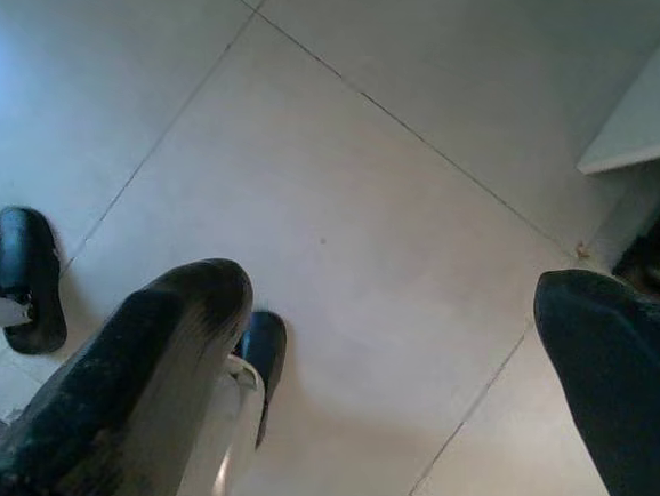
### Looking at this photo, what's the depth of the surface at (429, 350)?
Looks like 25.3 inches.

### Looking at this photo, what's the depth of the surface at (525, 217)?
Looks like 25.1 inches.

### Looking at this photo, what's the depth of the surface at (66, 294)?
Looks like 24.8 inches.

### Looking at this photo, what's the depth of the surface at (279, 74)?
Looks like 24.0 inches.

### Looking at this photo, what's the depth of the surface at (501, 380)?
Looks like 25.6 inches.

### Looking at this photo, what's the depth of the surface at (87, 166)?
Looks like 24.2 inches.

### How far is the surface at (431, 494) from me, looking through this camera?
That's 25.8 inches.

